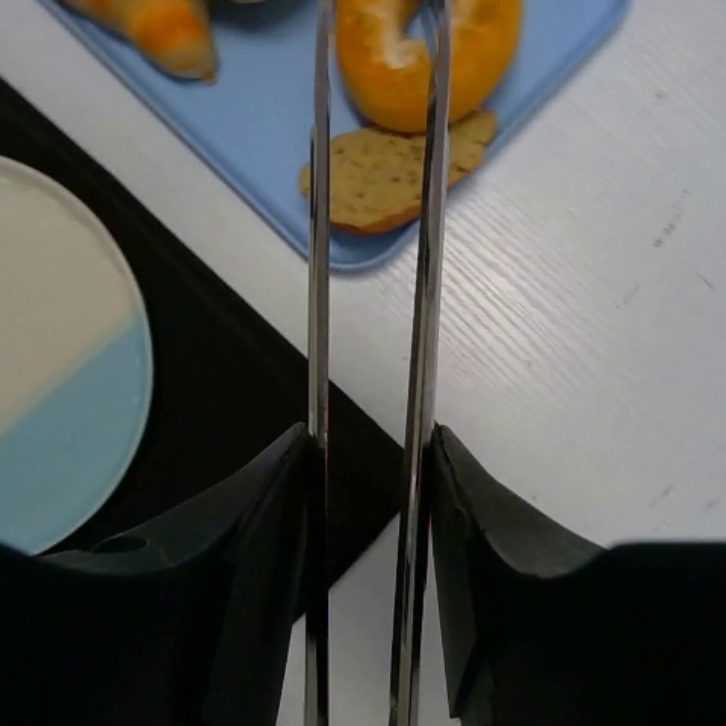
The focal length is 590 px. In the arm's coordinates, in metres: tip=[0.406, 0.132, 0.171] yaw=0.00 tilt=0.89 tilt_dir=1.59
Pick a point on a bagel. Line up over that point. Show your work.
Bagel: pixel (425, 61)
Where the gripper would land: (390, 405)
Gap right in the image ≈ 0.015 m
Gap up in the image ≈ 0.153 m
Image right, in the arm's axes = (cos(yaw), sin(yaw)) = (cos(0.00), sin(0.00)) = (1.000, 0.000)
Image up, in the arm's axes = (-sin(yaw), cos(yaw)) = (0.000, 1.000)
Move = gap right · image right + gap up · image up = 0.015 · (1.000, 0.000) + 0.153 · (0.000, 1.000) = (0.015, 0.153) m
New position = tip + move = (0.406, 0.132) + (0.015, 0.153) = (0.421, 0.285) m
Distance to move = √(0.015² + 0.153²) = 0.154 m
Already lined up (within 0.02 m)? 0.154 ≥ 0.02, so no
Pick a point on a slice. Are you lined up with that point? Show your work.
Slice: pixel (381, 179)
Where the gripper would land: (390, 405)
Gap right in the image ≈ -0.005 m
Gap up in the image ≈ 0.105 m
Image right, in the arm's axes = (cos(yaw), sin(yaw)) = (cos(0.00), sin(0.00)) = (1.000, 0.000)
Image up, in the arm's axes = (-sin(yaw), cos(yaw)) = (0.000, 1.000)
Move = gap right · image right + gap up · image up = -0.005 · (1.000, 0.000) + 0.105 · (0.000, 1.000) = (-0.005, 0.105) m
New position = tip + move = (0.406, 0.132) + (-0.005, 0.105) = (0.401, 0.237) m
Distance to move = √((-0.005)² + 0.105²) = 0.105 m
Lined up (within 0.02 m)? 0.105 ≥ 0.02, so no
